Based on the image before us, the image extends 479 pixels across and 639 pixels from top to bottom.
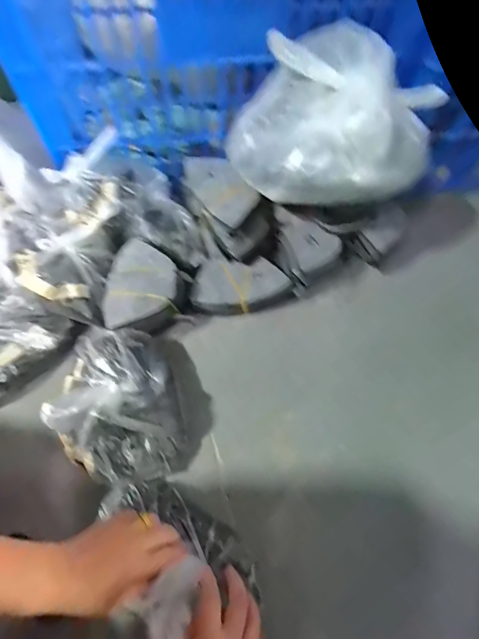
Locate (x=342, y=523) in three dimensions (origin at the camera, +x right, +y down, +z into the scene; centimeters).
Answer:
(16.7, 33.1, 57.4)

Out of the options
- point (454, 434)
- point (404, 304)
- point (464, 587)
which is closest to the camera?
point (464, 587)

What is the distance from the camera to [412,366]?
65.4cm

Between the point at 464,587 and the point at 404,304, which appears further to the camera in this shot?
the point at 404,304

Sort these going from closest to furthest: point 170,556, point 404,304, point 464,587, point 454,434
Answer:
point 170,556 < point 464,587 < point 454,434 < point 404,304

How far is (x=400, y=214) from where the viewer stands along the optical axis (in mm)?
629

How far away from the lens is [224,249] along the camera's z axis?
1.957ft

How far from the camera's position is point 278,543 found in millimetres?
478

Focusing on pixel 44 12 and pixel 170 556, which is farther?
pixel 44 12

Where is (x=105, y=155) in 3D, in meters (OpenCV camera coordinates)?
(-0.220, -0.268, 0.576)

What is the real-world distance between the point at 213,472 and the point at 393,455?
0.32 metres

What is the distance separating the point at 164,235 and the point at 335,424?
1.519 feet

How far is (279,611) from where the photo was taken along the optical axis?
0.51 metres

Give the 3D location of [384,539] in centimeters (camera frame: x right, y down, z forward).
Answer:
(22.2, 33.6, 53.9)

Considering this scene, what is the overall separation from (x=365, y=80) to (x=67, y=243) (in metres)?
0.49

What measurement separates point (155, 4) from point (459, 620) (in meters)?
0.86

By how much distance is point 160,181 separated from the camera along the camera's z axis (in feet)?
2.04

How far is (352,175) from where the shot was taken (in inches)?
18.98

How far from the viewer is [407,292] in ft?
2.18

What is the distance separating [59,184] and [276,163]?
0.37m

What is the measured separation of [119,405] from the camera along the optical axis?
0.44 m

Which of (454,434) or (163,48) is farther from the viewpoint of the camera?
(454,434)

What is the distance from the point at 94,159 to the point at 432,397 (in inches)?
27.85
